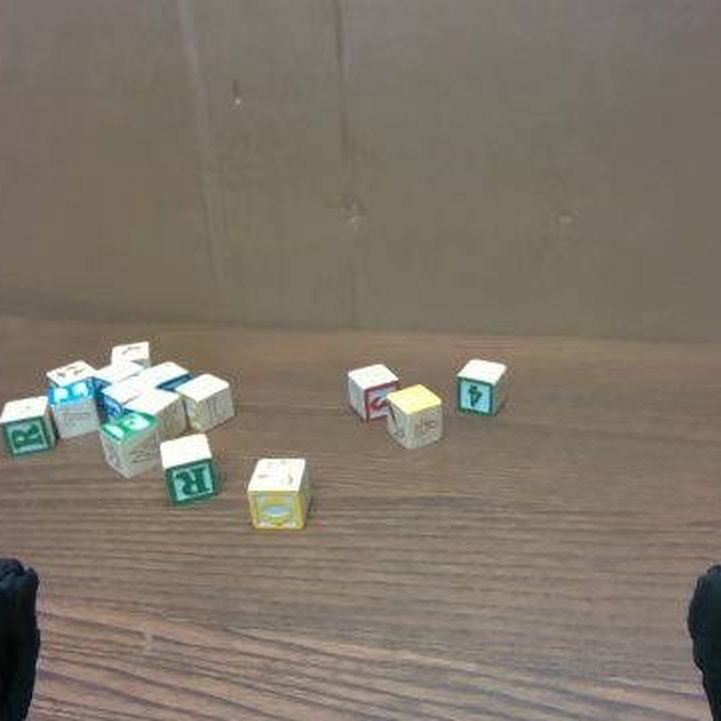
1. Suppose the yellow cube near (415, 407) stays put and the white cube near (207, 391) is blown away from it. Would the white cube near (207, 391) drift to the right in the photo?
no
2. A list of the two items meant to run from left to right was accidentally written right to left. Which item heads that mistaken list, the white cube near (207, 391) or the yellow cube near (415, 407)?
the yellow cube
